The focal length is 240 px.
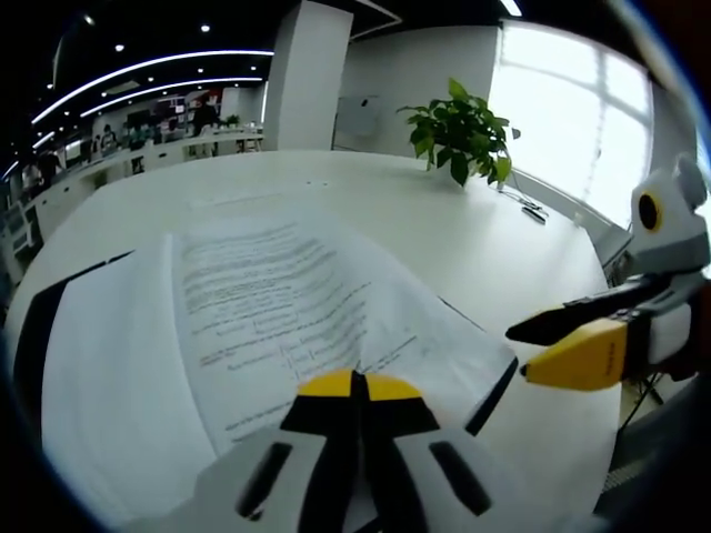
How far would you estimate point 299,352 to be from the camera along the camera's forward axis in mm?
125

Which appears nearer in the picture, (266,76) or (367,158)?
(367,158)

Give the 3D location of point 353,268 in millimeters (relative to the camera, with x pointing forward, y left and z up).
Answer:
(204, 4, -1)

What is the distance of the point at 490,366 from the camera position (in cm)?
12.7

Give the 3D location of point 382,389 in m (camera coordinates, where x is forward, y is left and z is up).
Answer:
(0.086, -0.010, -0.050)

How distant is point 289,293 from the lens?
0.165m

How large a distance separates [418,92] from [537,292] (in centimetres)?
286.5

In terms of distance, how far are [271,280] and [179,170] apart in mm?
674

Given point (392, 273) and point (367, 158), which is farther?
point (367, 158)

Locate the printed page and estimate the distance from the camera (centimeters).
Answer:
(267, 300), 15.6 centimeters

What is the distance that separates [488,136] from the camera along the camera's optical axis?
1.819 ft

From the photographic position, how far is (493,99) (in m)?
1.607

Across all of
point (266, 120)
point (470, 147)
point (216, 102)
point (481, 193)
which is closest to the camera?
point (470, 147)

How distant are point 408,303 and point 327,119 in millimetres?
2985

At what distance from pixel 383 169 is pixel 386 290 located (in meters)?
0.646

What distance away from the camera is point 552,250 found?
0.405 meters

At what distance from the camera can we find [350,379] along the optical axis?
0.308ft

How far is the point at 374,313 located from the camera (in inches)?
6.31
